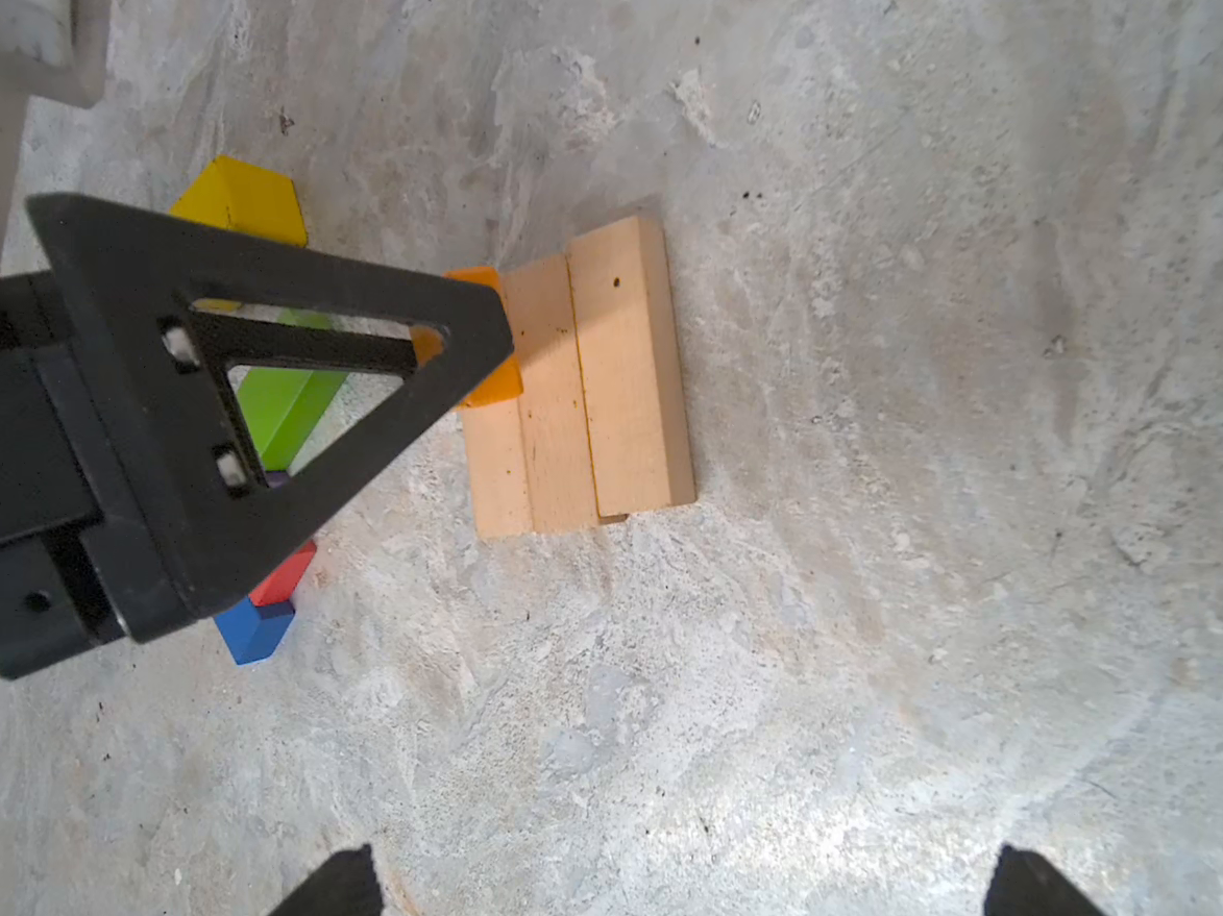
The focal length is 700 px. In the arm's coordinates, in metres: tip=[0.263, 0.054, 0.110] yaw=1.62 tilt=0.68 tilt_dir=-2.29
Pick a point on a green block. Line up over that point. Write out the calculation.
Green block: at (280, 398)
Where the gripper would land: (868, 695)
Error right in the image: about -0.221 m
Error up in the image: about 0.083 m
Image right, in the arm's axes = (cos(yaw), sin(yaw)) = (cos(1.62), sin(1.62)) = (-0.049, 0.999)
Image up, in the arm's axes = (-sin(yaw), cos(yaw)) = (-0.999, -0.049)
Move = error right * image right + error up * image up = -0.221 * (-0.049, 0.999) + 0.083 * (-0.999, -0.049) = (-0.072, -0.225) m
Target = tip + move = (0.263, 0.054) + (-0.072, -0.225) = (0.191, -0.171) m
Distance to move = sqrt((-0.072)^2 + (-0.225)^2) = 0.236 m
Lined up already (within 0.02 m)? 0.236 >= 0.02, so no
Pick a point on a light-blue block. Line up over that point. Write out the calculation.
Light-blue block: at (252, 628)
Where the gripper would land: (868, 695)
Error right in the image: about -0.250 m
Error up in the image: about -0.004 m
Image right, in the arm's axes = (cos(yaw), sin(yaw)) = (cos(1.62), sin(1.62)) = (-0.049, 0.999)
Image up, in the arm's axes = (-sin(yaw), cos(yaw)) = (-0.999, -0.049)
Move = error right * image right + error up * image up = -0.250 * (-0.049, 0.999) + (-0.004) * (-0.999, -0.049) = (0.016, -0.250) m
Target = tip + move = (0.263, 0.054) + (0.016, -0.250) = (0.279, -0.196) m
Distance to move = sqrt(0.016^2 + (-0.250)^2) = 0.251 m
Lined up already (within 0.02 m)? 0.251 >= 0.02, so no
